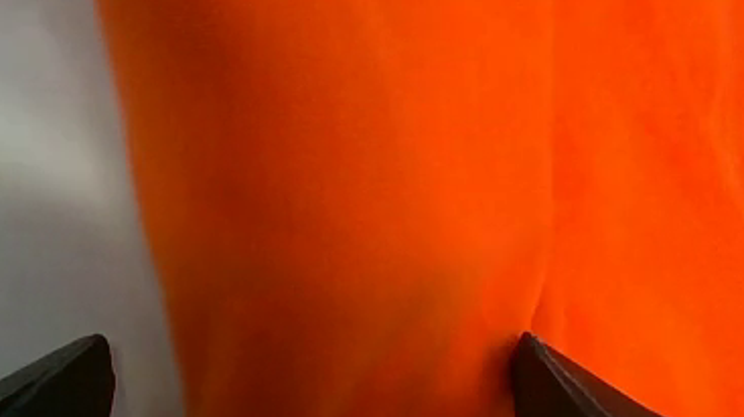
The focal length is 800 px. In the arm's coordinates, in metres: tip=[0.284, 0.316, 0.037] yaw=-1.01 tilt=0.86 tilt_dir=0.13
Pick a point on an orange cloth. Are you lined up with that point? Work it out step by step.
Orange cloth: at (434, 27)
Where the gripper would land if it went straight down: (308, 359)
Offset right in the picture ~ 0.017 m
Offset up in the picture ~ 0.059 m
Picture right, in the arm's axes = (cos(yaw), sin(yaw)) = (cos(-1.01), sin(-1.01)) = (0.532, -0.847)
Picture up, in the arm's axes = (-sin(yaw), cos(yaw)) = (0.847, 0.532)
Move = offset right * picture right + offset up * picture up = 0.017 * (0.532, -0.847) + 0.059 * (0.847, 0.532) = (0.059, 0.017) m
New position = tip + move = (0.284, 0.316) + (0.059, 0.017) = (0.343, 0.333) m
Length of the move = sqrt(0.059**2 + 0.017**2) = 0.061 m
Lined up (within 0.02 m)? 0.061 >= 0.02, so no
